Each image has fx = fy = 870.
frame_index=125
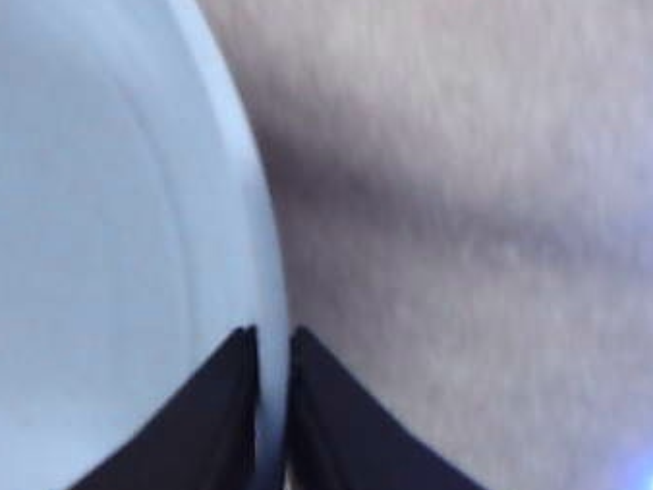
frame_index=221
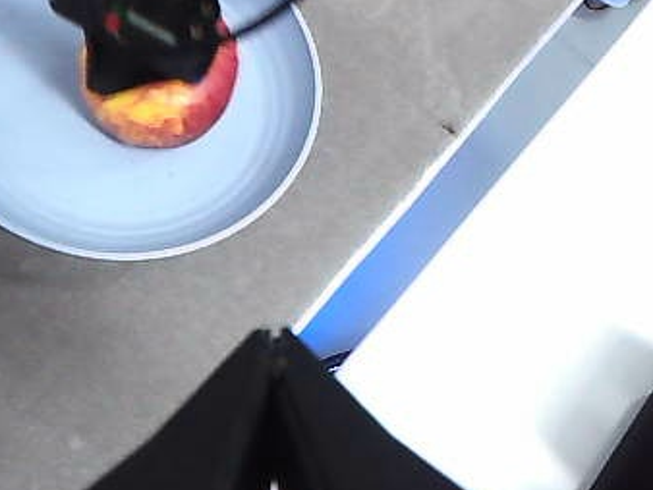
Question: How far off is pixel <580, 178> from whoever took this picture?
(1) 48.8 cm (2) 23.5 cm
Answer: 1

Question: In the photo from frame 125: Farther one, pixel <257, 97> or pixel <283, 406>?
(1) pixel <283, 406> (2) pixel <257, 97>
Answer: 2

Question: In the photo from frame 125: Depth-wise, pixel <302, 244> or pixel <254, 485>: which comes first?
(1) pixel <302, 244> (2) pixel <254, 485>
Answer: 2

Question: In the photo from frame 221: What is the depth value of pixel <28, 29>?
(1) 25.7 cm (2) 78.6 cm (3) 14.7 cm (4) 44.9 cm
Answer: 4

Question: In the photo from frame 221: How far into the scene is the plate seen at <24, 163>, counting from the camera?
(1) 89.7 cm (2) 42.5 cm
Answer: 2

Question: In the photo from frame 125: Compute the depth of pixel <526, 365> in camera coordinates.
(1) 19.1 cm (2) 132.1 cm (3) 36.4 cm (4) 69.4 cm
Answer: 1

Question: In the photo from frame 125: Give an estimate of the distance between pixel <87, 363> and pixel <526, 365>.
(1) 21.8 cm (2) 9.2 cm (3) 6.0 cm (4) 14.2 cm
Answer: 2

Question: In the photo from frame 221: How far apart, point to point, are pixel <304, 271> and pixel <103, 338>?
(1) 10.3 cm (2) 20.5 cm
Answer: 1

